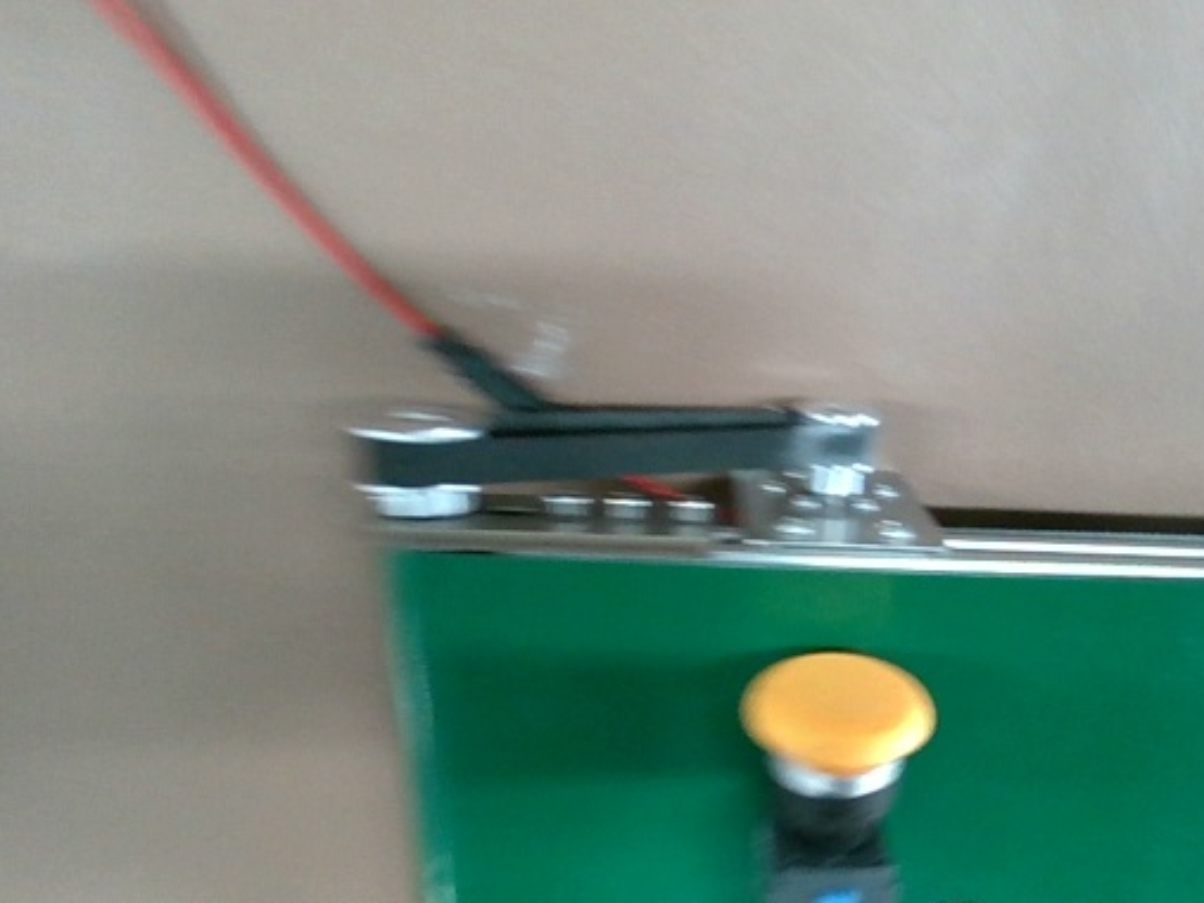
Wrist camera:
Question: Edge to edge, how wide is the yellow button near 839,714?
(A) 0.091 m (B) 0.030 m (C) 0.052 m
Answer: (B) 0.030 m

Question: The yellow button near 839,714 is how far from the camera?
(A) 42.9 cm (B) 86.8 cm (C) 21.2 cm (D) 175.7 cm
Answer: (C) 21.2 cm

